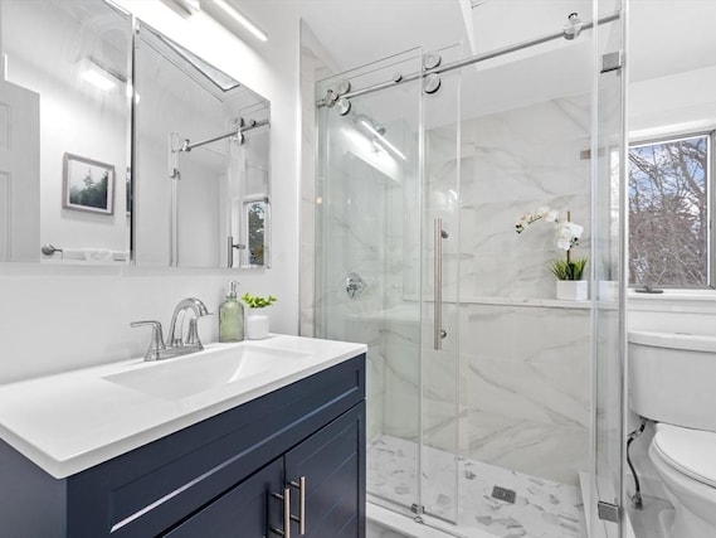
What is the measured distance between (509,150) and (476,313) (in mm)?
1044

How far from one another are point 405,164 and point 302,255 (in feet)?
2.09

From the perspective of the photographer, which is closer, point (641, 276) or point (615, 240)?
point (615, 240)

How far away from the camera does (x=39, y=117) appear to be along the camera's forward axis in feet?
2.71

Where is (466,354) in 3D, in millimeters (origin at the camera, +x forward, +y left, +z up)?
(2113, -652, -515)

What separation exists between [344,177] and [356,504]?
135 cm

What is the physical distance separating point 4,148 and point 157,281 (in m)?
0.45

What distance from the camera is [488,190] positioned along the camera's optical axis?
2253mm

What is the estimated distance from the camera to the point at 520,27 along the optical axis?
1.66 metres

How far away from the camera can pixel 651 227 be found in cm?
192

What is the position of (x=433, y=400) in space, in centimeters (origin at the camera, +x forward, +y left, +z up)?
(159, -34, -59)

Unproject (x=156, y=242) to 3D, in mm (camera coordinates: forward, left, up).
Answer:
(1062, 601, 79)

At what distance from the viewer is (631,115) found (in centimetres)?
190

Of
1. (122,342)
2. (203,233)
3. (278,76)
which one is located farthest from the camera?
(278,76)

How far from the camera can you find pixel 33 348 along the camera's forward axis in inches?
31.8

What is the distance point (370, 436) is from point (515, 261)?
1321 millimetres

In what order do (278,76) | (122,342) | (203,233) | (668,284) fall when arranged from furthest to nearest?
1. (668,284)
2. (278,76)
3. (203,233)
4. (122,342)

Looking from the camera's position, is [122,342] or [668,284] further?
[668,284]

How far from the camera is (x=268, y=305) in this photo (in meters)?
1.39

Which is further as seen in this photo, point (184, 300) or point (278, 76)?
point (278, 76)

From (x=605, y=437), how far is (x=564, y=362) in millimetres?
678

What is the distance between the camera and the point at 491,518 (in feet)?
5.03

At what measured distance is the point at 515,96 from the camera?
2092 mm
